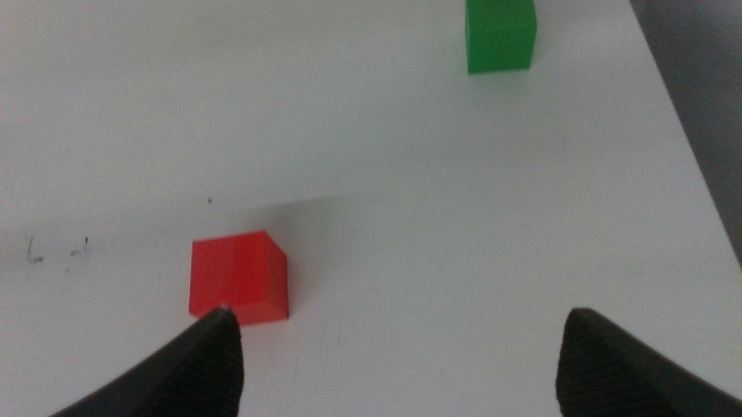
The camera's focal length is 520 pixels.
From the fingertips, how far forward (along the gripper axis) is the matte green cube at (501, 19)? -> 31.5 centimeters
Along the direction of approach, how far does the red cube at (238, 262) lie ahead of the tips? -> 20.4 centimeters
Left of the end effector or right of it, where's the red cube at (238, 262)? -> left
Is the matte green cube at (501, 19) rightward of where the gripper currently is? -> yes
